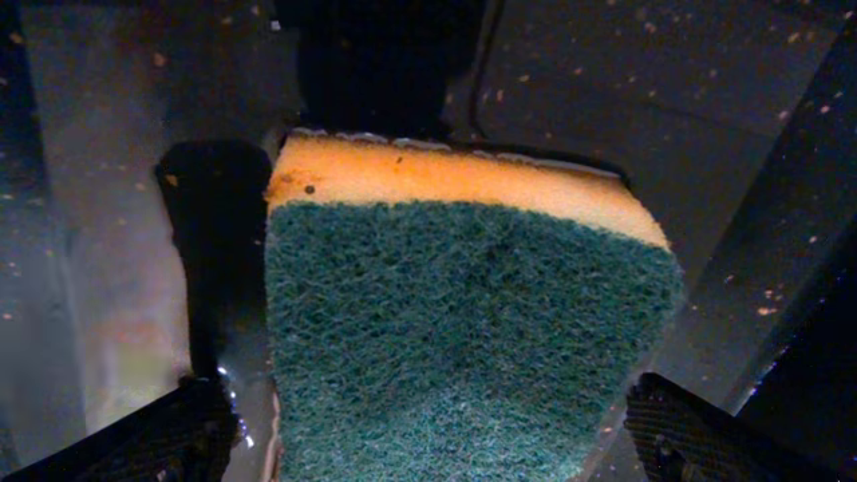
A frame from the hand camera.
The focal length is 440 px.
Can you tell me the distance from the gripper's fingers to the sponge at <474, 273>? 43 millimetres.
